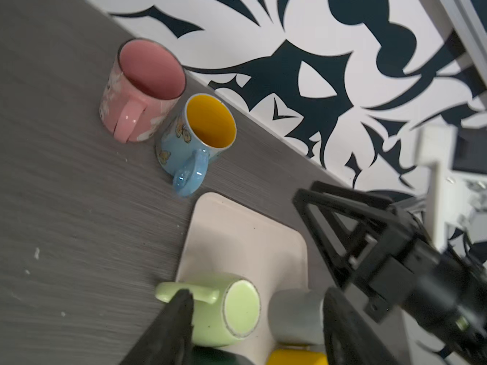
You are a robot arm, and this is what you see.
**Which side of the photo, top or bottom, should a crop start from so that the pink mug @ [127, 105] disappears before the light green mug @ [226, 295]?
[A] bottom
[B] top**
[B] top

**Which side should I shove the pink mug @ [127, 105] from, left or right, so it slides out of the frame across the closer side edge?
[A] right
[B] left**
[A] right

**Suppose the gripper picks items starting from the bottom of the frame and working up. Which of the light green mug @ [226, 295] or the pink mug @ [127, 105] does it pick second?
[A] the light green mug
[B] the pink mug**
[B] the pink mug

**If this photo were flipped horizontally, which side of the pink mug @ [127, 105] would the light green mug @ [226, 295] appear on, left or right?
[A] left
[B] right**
[A] left

